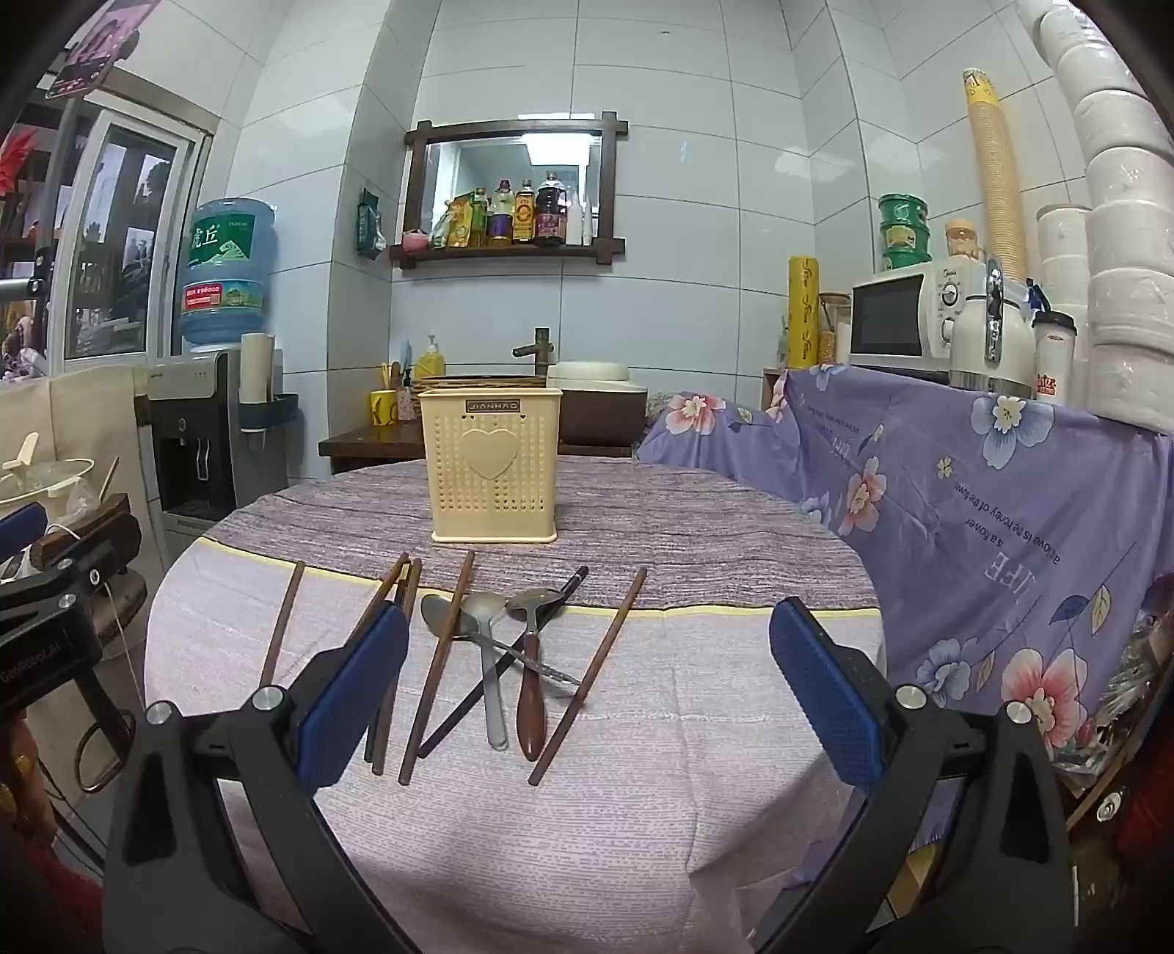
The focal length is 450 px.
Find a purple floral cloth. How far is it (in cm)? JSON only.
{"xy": [960, 551], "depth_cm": 49.6}
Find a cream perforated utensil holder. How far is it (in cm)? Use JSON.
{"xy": [491, 442], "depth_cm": 43.7}
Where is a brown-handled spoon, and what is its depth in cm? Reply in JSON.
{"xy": [532, 707], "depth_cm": 22.2}
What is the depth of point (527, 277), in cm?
137.8
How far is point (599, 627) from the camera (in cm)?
31.9
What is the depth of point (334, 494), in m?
0.60
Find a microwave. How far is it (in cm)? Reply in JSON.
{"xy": [902, 310], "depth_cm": 80.2}
